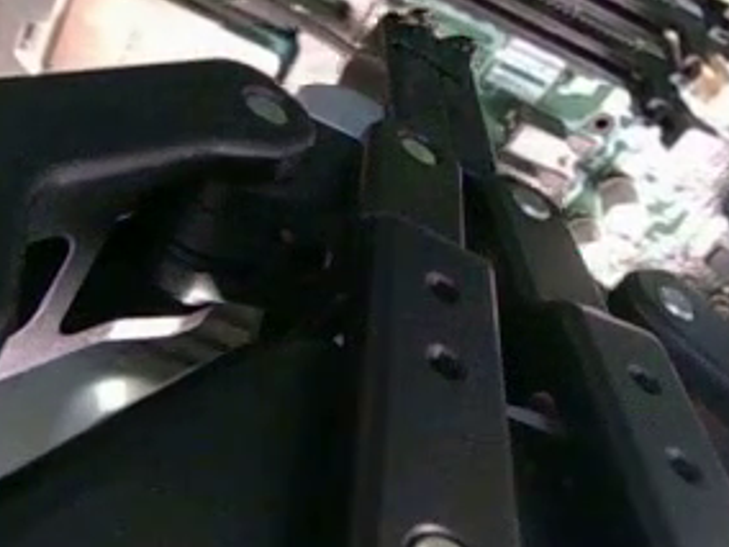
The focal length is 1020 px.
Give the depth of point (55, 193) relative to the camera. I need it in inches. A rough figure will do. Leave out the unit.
3
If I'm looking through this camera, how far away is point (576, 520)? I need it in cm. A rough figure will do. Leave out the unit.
9
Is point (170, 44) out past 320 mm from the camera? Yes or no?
No
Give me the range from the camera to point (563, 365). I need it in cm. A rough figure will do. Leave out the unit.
10
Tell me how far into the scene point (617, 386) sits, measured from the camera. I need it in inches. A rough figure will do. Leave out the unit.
4
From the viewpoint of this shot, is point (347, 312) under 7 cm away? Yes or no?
No
